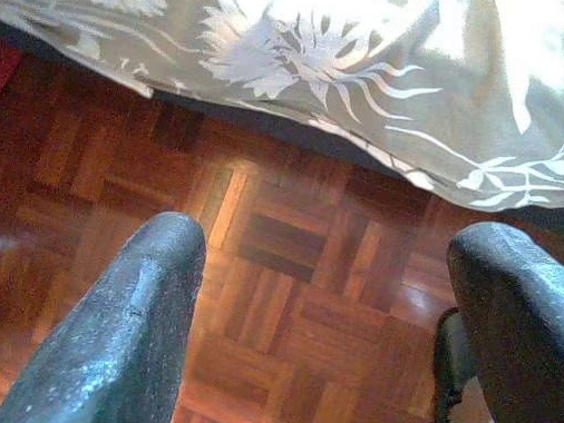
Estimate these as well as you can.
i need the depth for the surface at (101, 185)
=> around 73.6 cm
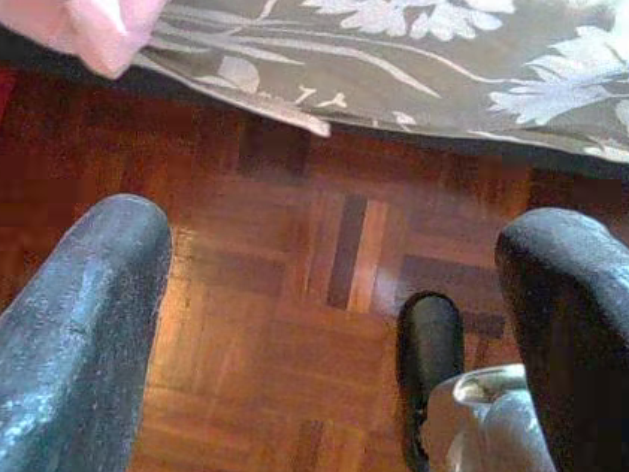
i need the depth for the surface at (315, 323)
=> around 68.3 cm
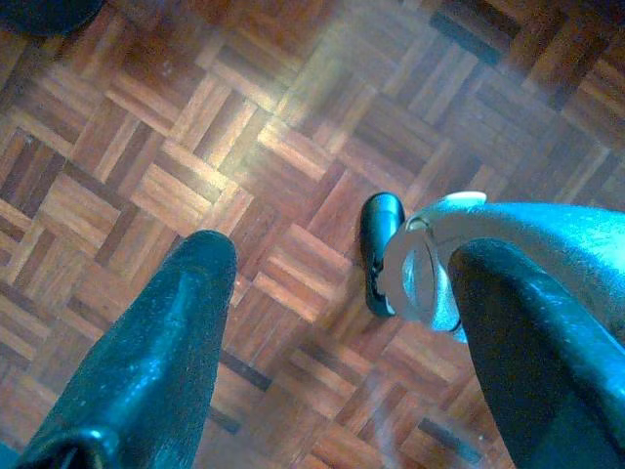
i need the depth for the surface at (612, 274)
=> around 13.2 cm
